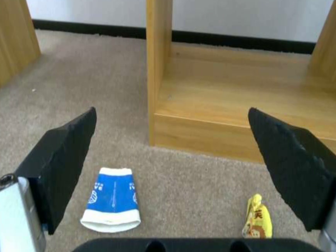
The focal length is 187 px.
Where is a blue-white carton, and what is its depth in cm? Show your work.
Pixel: (111, 200)
Edge pixels: (88, 200), (137, 200)
Apparent size = 137 - 88 = 49 px
Physical size ~ 10.9 cm
Depth = focal length * physical size / apparent size = 187 * 10.9 / 49 = 41.6 cm
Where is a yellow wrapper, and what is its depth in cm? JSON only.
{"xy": [258, 217], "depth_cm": 39.6}
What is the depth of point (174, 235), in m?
0.39
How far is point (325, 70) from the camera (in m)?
0.63
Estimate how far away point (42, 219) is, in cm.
7.6
